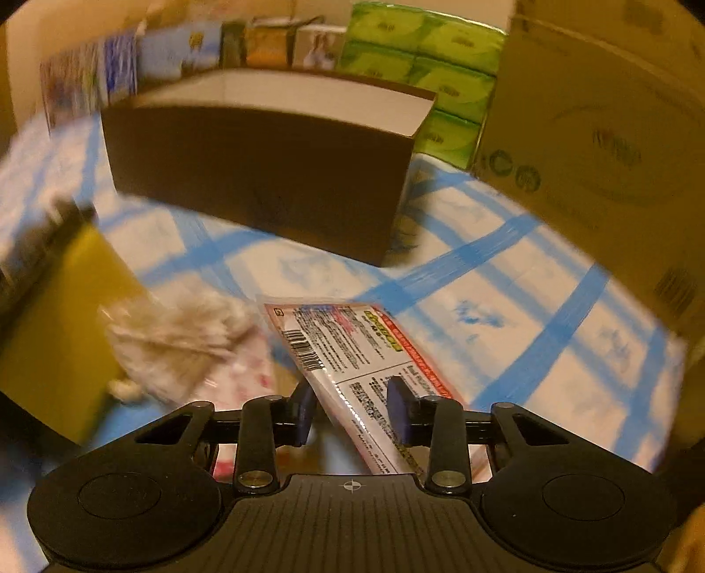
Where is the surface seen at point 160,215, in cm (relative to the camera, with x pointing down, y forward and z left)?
(-9.1, 29.1, 19.7)

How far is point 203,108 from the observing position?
21.5 centimetres

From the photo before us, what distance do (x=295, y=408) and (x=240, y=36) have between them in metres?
0.824

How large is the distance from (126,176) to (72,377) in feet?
0.865

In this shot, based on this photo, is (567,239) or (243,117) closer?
(243,117)

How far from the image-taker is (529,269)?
311 mm

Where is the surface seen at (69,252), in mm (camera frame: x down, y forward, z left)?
(-29, 132, 157)

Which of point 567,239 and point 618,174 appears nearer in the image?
point 618,174

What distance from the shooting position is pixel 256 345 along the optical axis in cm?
17.6

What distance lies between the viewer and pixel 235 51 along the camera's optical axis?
0.576 metres

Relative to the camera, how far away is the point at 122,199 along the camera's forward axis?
1.011 ft

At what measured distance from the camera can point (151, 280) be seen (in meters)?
0.235

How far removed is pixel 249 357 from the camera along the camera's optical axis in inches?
6.72

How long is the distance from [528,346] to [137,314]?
10.99 inches

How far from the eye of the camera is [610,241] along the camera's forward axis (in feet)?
1.042

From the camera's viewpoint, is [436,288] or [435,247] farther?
[435,247]

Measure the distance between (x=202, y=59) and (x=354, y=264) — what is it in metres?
0.743

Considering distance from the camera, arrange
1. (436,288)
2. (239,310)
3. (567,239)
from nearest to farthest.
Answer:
(239,310)
(436,288)
(567,239)

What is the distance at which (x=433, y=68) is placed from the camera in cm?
39.9

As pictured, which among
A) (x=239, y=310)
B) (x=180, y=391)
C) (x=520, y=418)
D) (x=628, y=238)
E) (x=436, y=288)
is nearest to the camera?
(x=520, y=418)

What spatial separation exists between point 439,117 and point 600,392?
0.436 m

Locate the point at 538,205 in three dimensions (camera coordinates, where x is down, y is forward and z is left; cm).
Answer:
(-13.8, 39.4, -26.1)

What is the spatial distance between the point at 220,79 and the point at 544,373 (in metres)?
0.575
